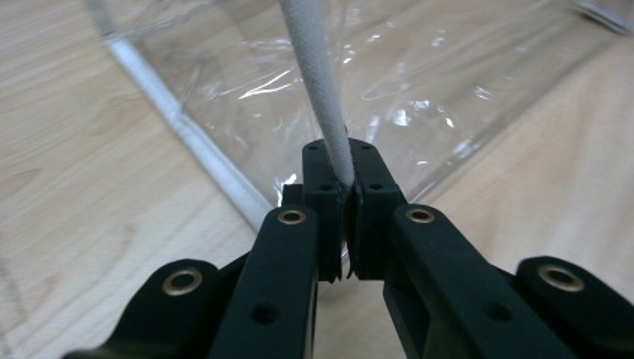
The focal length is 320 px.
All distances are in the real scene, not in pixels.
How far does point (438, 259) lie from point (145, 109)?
166 millimetres

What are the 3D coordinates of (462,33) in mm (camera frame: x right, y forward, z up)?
(91, 199, 90)

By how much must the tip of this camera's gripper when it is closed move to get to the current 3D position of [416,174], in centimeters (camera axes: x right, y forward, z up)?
(3.4, 3.0, 0.9)

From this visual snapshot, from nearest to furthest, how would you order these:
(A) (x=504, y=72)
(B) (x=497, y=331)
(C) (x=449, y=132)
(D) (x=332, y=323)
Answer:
(B) (x=497, y=331), (D) (x=332, y=323), (C) (x=449, y=132), (A) (x=504, y=72)

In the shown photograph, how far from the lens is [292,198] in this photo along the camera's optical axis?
0.303ft

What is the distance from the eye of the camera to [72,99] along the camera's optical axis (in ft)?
0.581

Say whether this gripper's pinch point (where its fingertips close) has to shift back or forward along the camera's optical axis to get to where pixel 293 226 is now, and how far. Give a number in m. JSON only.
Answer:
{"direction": "back", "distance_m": 0.039}

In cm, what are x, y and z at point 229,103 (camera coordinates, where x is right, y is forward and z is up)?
(-4.5, 17.0, 3.9)

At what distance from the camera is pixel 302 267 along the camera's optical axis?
61 mm

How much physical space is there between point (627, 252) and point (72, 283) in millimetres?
216

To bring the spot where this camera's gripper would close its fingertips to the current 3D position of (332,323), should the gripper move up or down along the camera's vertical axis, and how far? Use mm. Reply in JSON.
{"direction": "down", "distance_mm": 45}

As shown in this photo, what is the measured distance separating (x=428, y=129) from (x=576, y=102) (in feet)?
0.266

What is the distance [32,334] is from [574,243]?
0.207 metres

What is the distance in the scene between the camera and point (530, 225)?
132mm

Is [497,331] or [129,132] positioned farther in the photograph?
[129,132]

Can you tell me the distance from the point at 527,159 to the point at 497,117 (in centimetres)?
2.7

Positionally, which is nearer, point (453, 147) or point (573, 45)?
point (453, 147)

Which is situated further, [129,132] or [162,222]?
[129,132]

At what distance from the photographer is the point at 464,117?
16.3 cm

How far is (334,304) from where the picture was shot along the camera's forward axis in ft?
0.388

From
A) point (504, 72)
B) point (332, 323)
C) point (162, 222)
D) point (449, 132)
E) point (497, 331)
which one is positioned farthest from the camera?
point (504, 72)

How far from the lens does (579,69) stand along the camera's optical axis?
0.586 ft

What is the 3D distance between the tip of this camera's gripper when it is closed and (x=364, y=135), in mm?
57

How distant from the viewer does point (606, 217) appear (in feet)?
0.436

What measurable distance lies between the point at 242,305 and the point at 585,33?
251 millimetres

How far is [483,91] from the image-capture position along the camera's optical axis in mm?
172

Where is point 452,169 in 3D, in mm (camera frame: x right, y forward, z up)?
(62, 147, 4)
